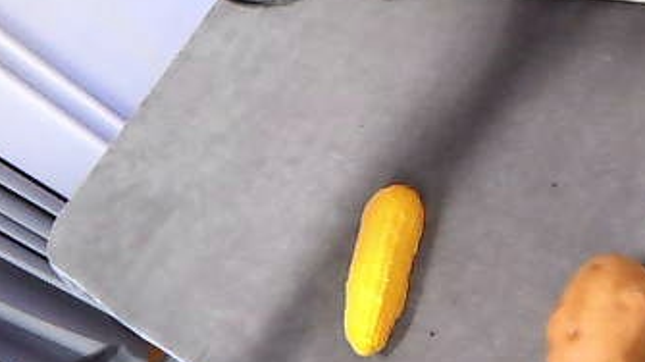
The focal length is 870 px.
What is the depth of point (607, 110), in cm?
63.9
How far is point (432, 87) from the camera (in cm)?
74.9
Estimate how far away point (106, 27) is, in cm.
155.8
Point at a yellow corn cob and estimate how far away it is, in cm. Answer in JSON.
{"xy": [393, 216], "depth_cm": 64.9}
